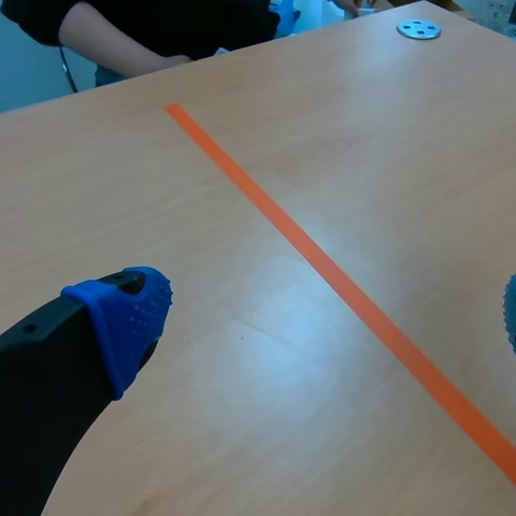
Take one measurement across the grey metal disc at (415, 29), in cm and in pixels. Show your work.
Physical size ≈ 7.5 cm
Edges: (398, 29), (440, 29)
Size in the image = 440 - 398 = 42 px
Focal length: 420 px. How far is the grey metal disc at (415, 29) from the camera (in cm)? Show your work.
Depth = focal length · physical size / size in the image = 420 · 7.5 / 42 = 75.0 cm
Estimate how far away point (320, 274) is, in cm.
38.3
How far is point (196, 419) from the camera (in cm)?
29.7
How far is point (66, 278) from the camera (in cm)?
36.8
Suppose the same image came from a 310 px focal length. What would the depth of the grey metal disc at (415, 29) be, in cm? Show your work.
Depth = focal length · physical size / size in the image = 310 · 7.5 / 42 = 55.4 cm
